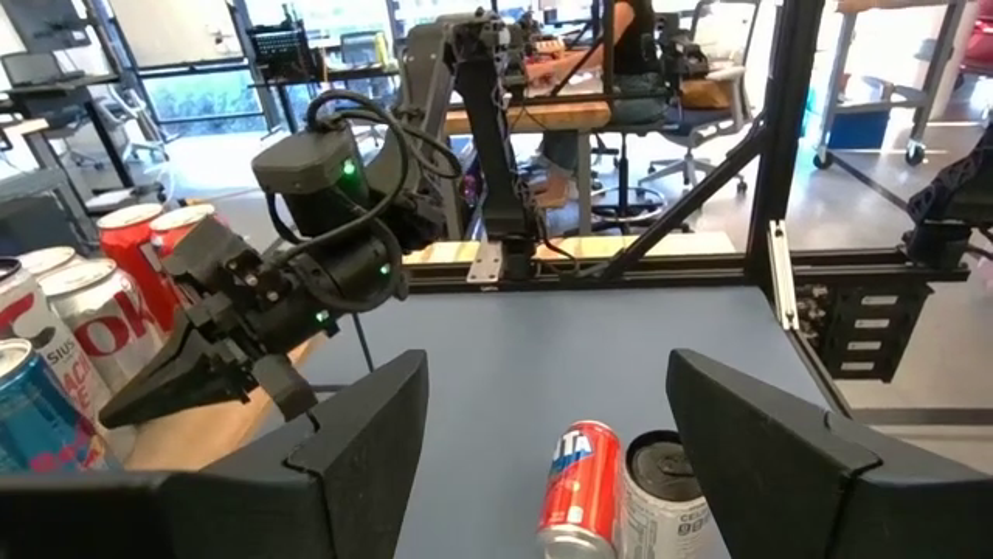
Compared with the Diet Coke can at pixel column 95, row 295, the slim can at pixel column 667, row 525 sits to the right in the photo.
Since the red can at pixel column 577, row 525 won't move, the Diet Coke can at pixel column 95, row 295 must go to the right in the image to meet it.
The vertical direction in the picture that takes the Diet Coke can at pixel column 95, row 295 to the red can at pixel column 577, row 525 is down.
